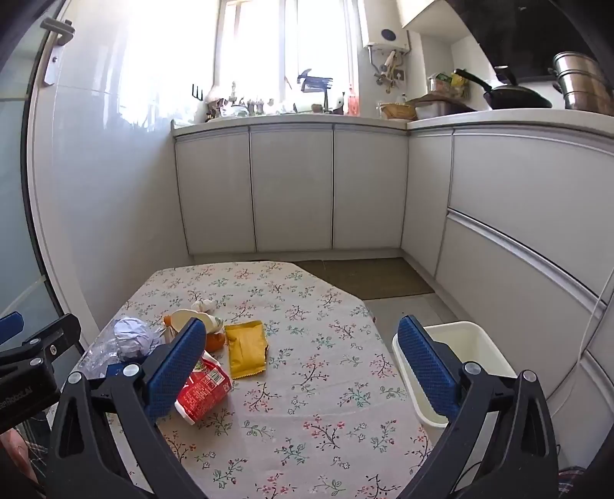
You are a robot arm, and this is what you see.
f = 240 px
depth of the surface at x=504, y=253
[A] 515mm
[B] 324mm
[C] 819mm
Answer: [A] 515mm
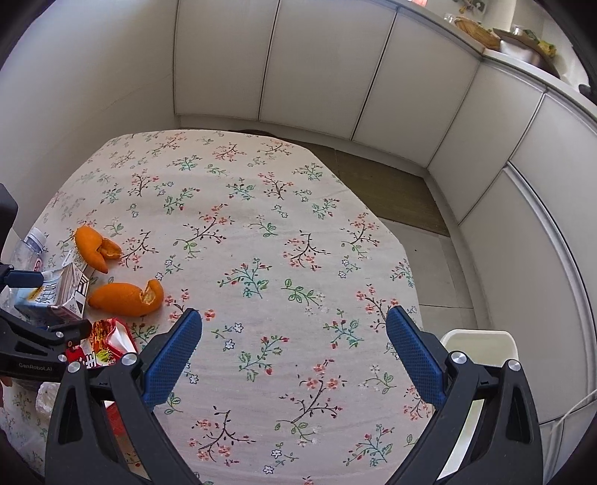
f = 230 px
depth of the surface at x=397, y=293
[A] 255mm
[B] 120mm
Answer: [A] 255mm
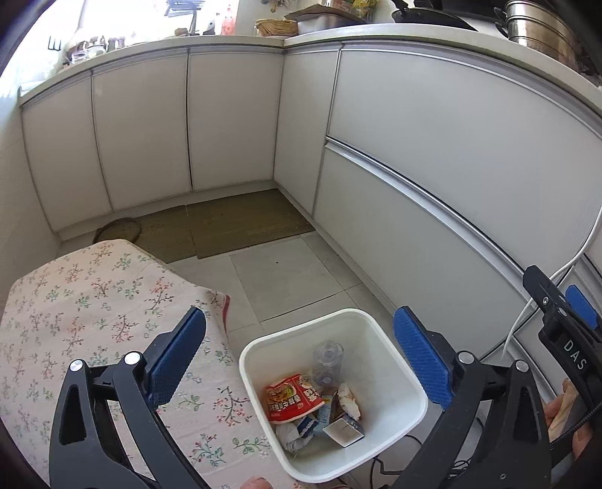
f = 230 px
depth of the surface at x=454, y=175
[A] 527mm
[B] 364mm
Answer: [B] 364mm
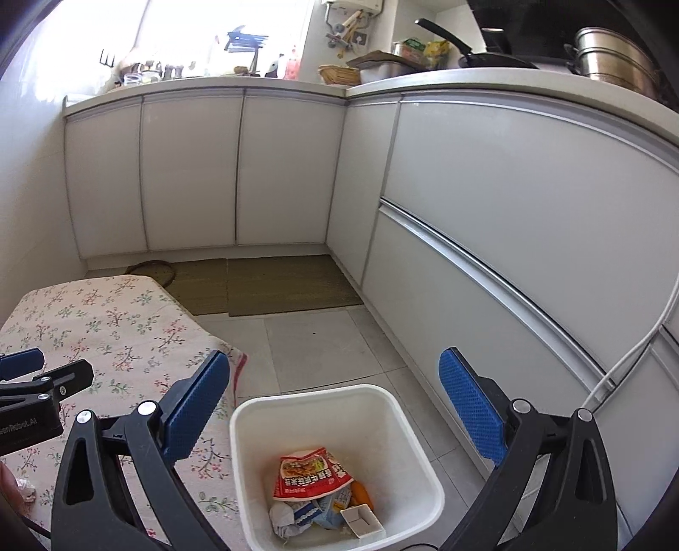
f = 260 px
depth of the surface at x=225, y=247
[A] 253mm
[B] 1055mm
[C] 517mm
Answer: [B] 1055mm
